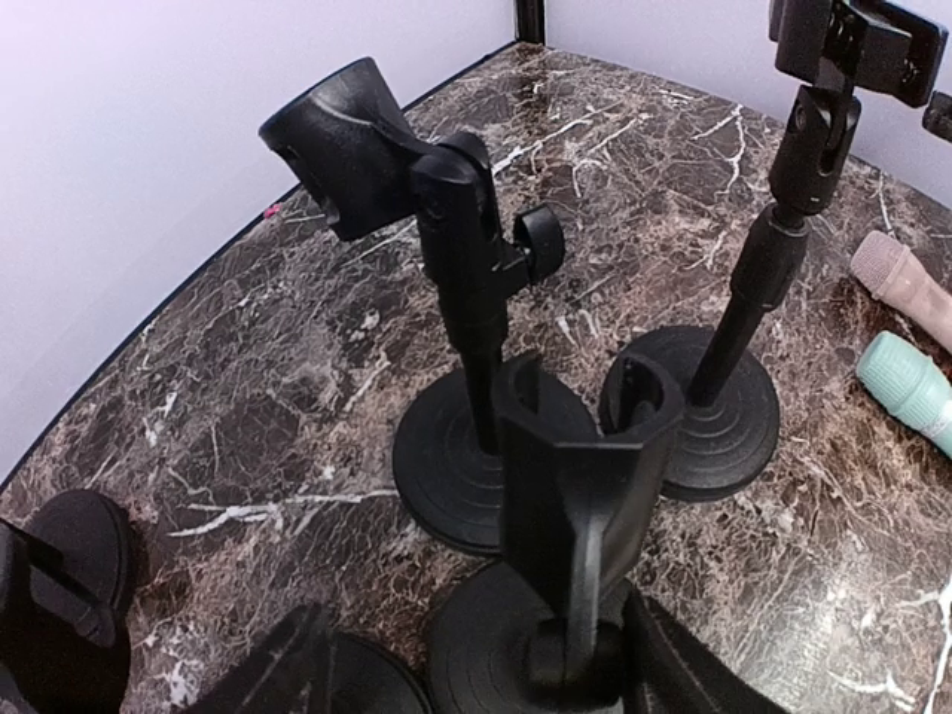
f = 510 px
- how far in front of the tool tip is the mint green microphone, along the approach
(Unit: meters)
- ~0.142 m
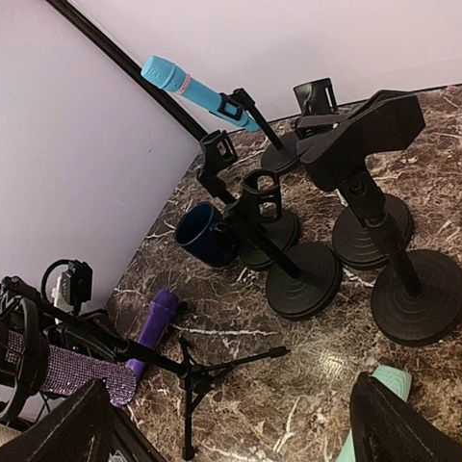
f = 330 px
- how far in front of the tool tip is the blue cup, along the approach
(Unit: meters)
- ~0.397 m
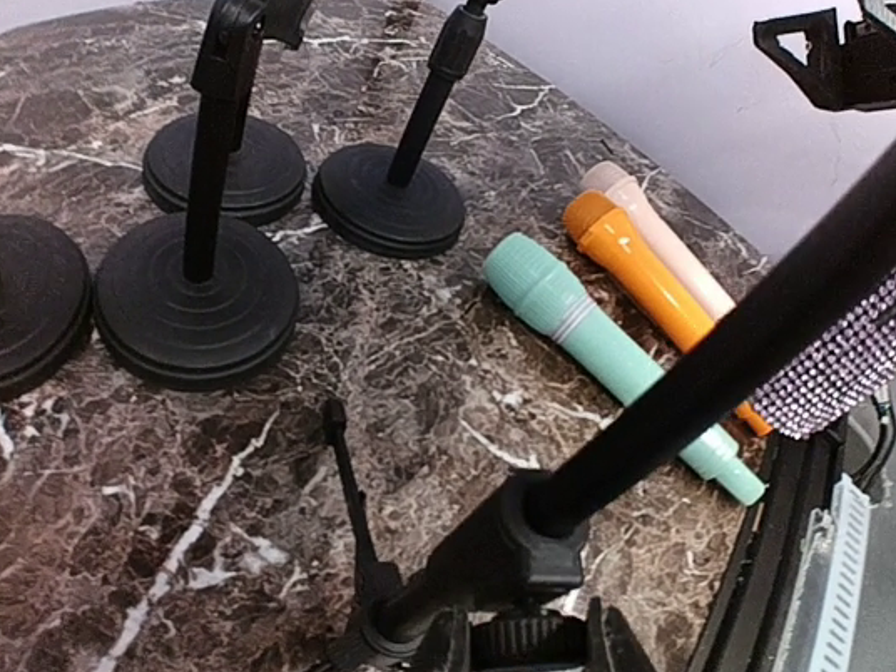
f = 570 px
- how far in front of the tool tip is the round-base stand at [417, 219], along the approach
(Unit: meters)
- ~0.300 m
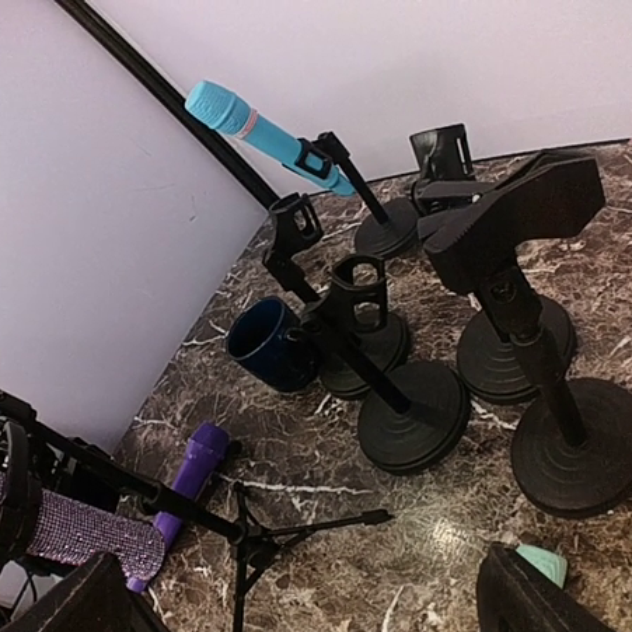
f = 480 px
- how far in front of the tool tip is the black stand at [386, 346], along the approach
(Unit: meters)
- ~0.378 m
